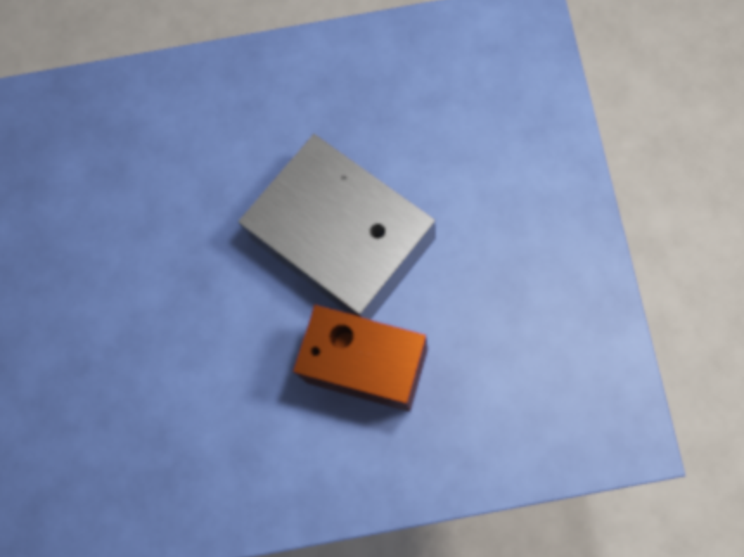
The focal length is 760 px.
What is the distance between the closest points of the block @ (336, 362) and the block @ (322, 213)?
0.007 m
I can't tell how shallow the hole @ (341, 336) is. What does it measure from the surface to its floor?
0.038 m
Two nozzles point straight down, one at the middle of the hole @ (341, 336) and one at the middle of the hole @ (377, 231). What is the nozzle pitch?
0.114 m
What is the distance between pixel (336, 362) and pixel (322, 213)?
0.156 m
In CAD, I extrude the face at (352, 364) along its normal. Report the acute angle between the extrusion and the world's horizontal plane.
90 deg
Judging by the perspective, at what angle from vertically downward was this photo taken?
17 deg
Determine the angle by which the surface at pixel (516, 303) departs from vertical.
90 deg
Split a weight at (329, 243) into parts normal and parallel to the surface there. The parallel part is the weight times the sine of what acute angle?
0 deg
